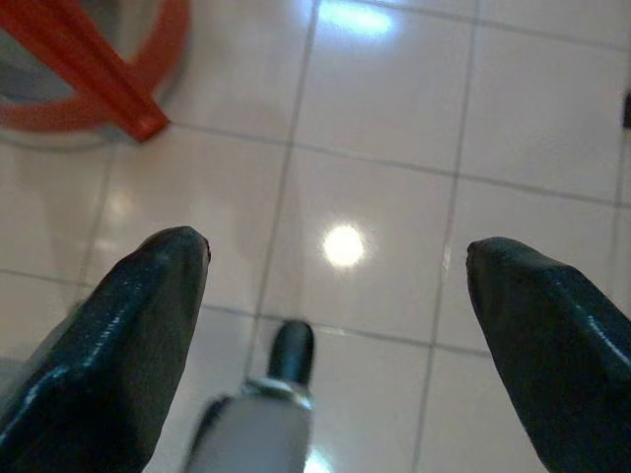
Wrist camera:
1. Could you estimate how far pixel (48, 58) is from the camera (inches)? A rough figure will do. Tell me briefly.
From where the picture was taken, pixel (48, 58) is about 18 inches away.
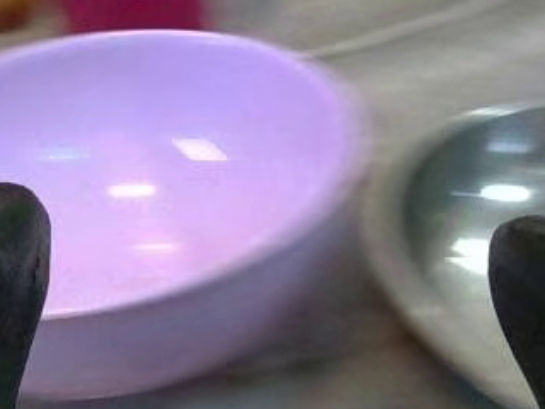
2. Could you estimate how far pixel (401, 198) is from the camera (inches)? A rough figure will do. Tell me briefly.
From where the picture was taken, pixel (401, 198) is about 8 inches away.
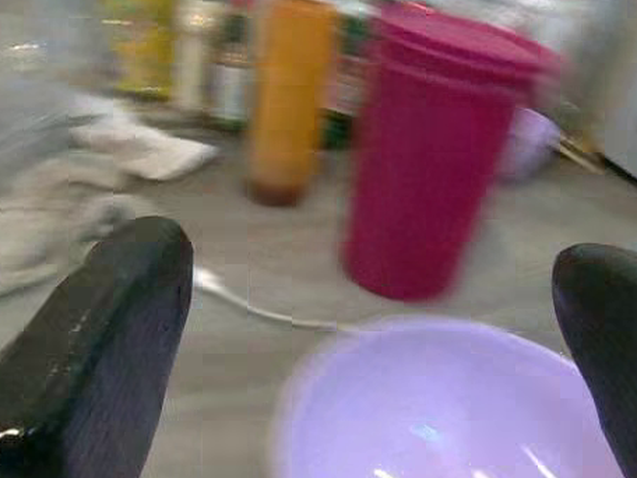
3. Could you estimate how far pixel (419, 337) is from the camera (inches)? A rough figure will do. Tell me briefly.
From where the picture was taken, pixel (419, 337) is about 9 inches away.
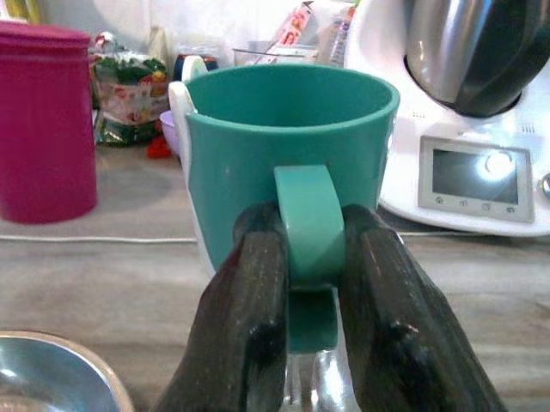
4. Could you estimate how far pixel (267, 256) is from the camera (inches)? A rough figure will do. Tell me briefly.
From where the picture was taken, pixel (267, 256) is about 3 inches away.
